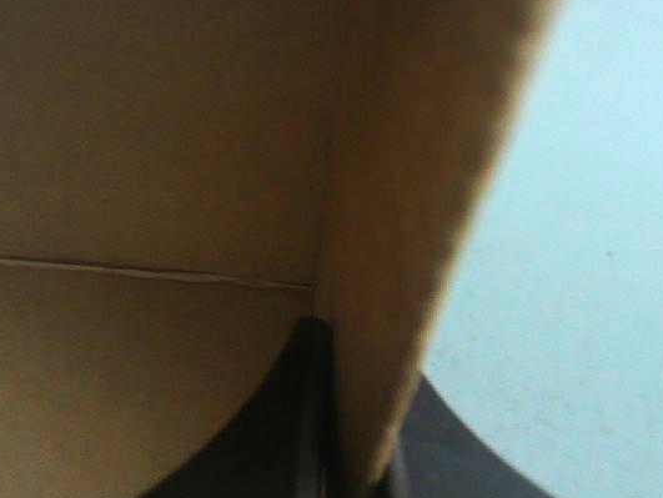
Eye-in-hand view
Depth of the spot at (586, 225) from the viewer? approx. 24.7 cm
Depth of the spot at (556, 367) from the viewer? approx. 21.6 cm
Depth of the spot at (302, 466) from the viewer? approx. 7.4 cm
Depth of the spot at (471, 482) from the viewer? approx. 7.1 cm
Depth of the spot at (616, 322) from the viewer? approx. 22.8 cm
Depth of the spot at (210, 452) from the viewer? approx. 7.7 cm
